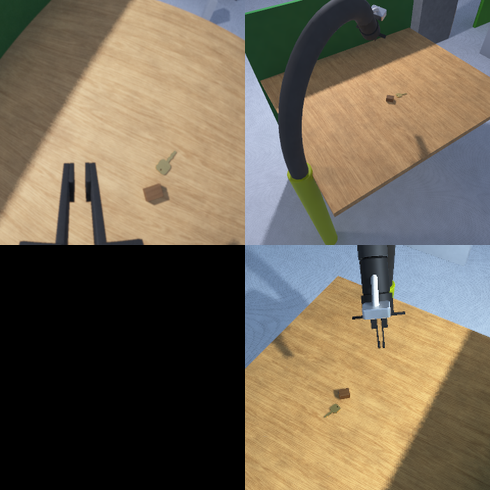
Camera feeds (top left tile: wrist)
Operator: What's the z-distance of the key located at (164, 164) from the camera in millimetres? Number only.
Robot: 375
Operator: In terms of distance to the camera, which is greater: the spot at (213, 168) or the spot at (55, 46)?
Robot: spot at (55, 46)
Operator: Which sits in front relative to the camera, the spot at (119, 117) or the spot at (131, 221)?
Robot: spot at (131, 221)
Operator: which one is more distant the spot at (229, 229) or the spot at (170, 62)
Robot: spot at (170, 62)
Operator: What's the distance to the block located at (153, 193) from the camera position in millimetres? Number only.
Robot: 340
Operator: Tell me the distance between the key located at (164, 164) and the spot at (55, 46). Give it in millimetres. Number only.
Robot: 398
